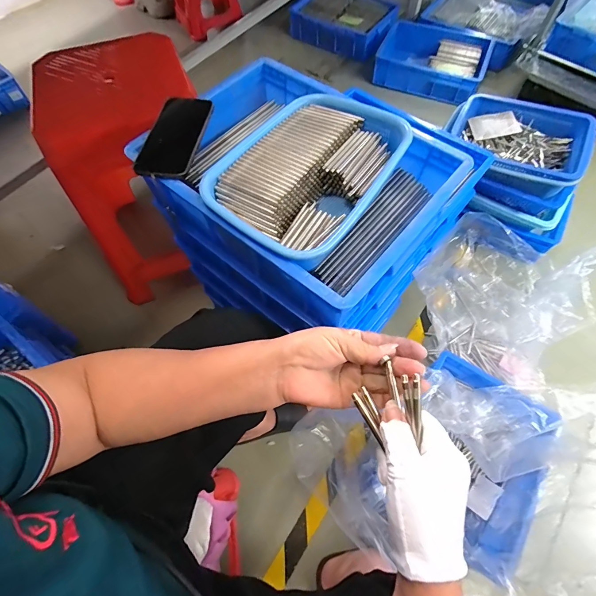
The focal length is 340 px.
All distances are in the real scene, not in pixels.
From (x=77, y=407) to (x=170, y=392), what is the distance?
80 millimetres

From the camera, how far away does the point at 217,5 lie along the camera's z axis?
174.2 cm

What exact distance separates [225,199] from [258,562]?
68.4cm

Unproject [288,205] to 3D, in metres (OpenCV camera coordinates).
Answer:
(-0.013, -0.128, 0.469)

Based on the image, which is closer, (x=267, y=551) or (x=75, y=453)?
(x=75, y=453)

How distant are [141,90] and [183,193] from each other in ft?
1.13

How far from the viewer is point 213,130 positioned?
571 mm

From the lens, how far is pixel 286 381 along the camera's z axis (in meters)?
0.31

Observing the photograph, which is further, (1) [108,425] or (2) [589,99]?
(2) [589,99]

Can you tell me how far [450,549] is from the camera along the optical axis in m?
0.24

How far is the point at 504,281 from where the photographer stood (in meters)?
0.91

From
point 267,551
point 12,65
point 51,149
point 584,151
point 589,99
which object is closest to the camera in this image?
point 51,149

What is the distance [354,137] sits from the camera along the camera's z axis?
0.51 metres

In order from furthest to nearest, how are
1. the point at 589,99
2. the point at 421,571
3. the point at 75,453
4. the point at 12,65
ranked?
the point at 12,65 → the point at 589,99 → the point at 75,453 → the point at 421,571

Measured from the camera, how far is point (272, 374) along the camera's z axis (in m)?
0.31

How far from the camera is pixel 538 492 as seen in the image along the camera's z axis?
23.83 inches

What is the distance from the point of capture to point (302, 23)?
1394mm

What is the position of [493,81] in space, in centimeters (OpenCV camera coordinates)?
(83.0, -91.6, 143.6)

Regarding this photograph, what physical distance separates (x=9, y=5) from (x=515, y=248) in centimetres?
224.3

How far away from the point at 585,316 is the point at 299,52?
140.7cm

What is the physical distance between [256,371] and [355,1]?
1885 mm

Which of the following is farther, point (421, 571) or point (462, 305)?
point (462, 305)

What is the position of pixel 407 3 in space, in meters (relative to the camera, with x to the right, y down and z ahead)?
(0.488, -1.318, 1.517)
